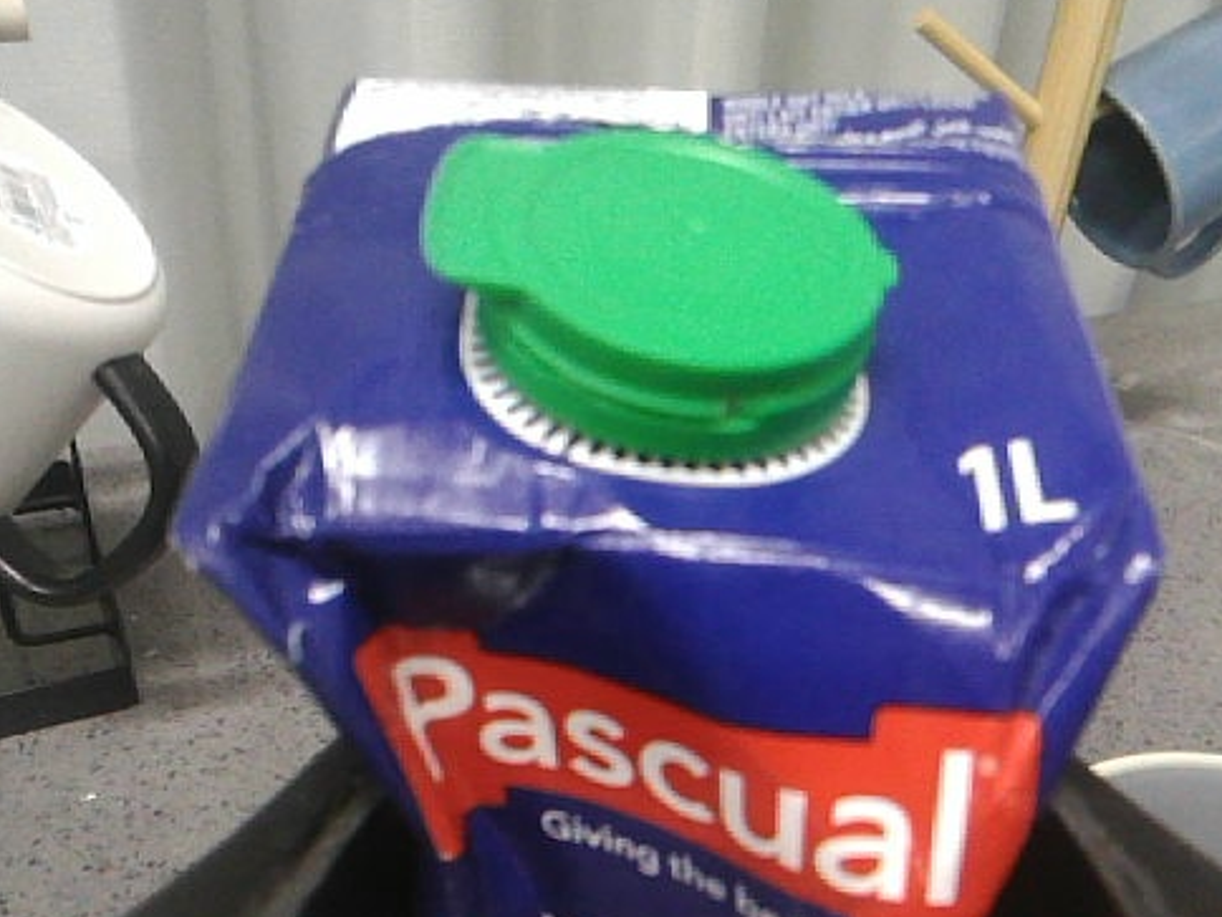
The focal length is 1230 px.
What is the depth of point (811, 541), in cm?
7.3
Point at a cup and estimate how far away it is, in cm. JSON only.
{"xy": [13, 266], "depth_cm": 26.2}
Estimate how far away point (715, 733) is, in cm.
7.8
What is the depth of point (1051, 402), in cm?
8.2
